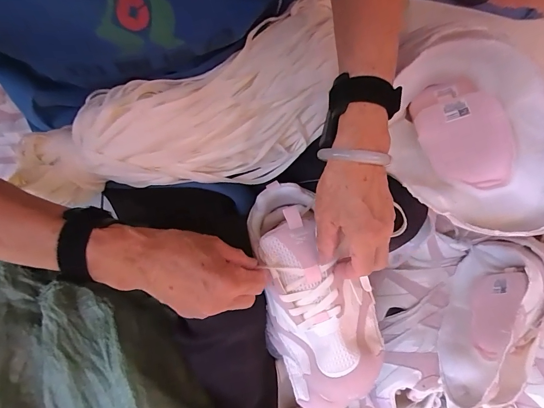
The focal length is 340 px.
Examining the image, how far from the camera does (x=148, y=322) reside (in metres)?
0.540

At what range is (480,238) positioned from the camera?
499mm

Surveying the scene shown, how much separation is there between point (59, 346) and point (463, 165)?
56.2 centimetres

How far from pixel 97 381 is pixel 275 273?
327 mm

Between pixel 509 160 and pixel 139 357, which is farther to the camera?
pixel 139 357

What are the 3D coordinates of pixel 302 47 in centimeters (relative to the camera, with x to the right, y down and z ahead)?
(3.5, -17.6, 38.8)

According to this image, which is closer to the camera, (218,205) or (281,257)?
(281,257)

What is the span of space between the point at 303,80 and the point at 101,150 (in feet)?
0.736

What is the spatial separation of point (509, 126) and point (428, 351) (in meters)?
0.330

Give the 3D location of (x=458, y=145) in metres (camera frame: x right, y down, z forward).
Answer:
(0.199, -0.062, 0.355)

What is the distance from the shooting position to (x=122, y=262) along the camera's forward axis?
27.1cm

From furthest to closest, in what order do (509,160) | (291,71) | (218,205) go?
(218,205) → (291,71) → (509,160)

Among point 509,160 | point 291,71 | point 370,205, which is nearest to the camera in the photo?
point 370,205

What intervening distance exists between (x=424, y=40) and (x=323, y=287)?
0.291 metres

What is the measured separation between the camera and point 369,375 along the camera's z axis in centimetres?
34.3

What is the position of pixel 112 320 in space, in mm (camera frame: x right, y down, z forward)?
(-232, 171, 502)

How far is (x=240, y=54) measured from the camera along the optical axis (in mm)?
370

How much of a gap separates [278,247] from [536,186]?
0.246 m

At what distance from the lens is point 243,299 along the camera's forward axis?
1.024ft

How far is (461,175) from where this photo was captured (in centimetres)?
33.6

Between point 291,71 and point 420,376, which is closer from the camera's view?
point 291,71

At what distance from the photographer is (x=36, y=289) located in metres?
0.554

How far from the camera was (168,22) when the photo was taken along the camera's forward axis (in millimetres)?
290
